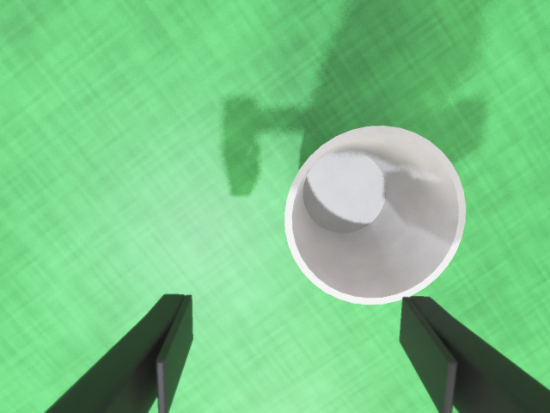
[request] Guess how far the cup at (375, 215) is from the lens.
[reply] 268 mm
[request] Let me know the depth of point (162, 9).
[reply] 247 mm
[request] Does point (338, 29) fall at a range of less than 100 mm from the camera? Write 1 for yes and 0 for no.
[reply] 0
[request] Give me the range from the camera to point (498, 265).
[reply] 281 mm
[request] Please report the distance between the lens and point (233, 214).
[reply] 269 mm
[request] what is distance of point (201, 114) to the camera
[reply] 257 mm
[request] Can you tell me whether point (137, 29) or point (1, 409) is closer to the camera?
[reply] point (137, 29)
